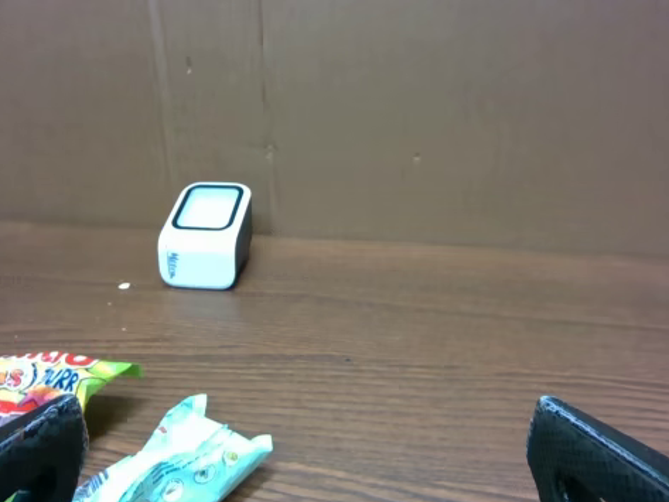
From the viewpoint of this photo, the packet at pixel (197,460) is 261 millimetres away.
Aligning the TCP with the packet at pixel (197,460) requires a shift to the left.
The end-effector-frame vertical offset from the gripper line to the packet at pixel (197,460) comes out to 145 millimetres down.
